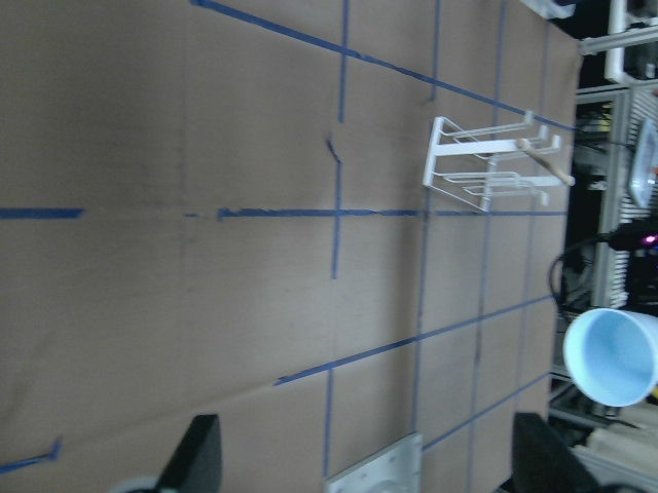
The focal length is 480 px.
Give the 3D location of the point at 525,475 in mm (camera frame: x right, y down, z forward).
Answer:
(55, 65, 135)

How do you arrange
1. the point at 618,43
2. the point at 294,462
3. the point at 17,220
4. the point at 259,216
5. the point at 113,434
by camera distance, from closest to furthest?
the point at 17,220, the point at 113,434, the point at 259,216, the point at 294,462, the point at 618,43

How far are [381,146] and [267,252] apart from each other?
0.920 ft

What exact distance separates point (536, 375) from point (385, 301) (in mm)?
752

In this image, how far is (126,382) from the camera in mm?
519

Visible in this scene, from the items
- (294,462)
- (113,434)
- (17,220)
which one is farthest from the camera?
(294,462)

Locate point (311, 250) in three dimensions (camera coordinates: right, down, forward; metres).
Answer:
(-0.033, 0.006, 0.694)

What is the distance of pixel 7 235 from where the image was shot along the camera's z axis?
428 mm

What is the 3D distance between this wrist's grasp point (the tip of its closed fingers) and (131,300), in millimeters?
421

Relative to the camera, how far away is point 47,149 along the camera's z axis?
1.459 ft

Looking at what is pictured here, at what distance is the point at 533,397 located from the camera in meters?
1.339

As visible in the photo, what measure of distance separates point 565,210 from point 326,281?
0.969 meters

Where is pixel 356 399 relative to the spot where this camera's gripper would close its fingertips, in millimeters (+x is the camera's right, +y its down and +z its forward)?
(27, 199, 638)

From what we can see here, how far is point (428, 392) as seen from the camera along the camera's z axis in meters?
0.954

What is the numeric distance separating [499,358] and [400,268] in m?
0.484

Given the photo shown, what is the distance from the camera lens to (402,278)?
0.856 metres

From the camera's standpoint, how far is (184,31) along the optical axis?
0.527 m

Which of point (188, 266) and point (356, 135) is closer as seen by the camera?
point (188, 266)

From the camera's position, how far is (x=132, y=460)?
53.1 centimetres

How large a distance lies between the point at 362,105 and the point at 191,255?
36.2cm

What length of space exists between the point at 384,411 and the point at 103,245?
57.5cm

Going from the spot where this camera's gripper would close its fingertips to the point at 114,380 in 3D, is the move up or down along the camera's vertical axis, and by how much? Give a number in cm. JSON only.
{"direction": "down", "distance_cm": 8.6}

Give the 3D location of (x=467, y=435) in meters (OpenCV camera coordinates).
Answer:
(0.306, 0.435, 1.086)

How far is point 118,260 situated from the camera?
50.0 cm

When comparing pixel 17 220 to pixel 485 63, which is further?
pixel 485 63

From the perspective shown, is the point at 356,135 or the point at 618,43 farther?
the point at 618,43

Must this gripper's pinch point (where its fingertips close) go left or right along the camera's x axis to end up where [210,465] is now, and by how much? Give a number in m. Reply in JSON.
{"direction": "left", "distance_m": 0.046}
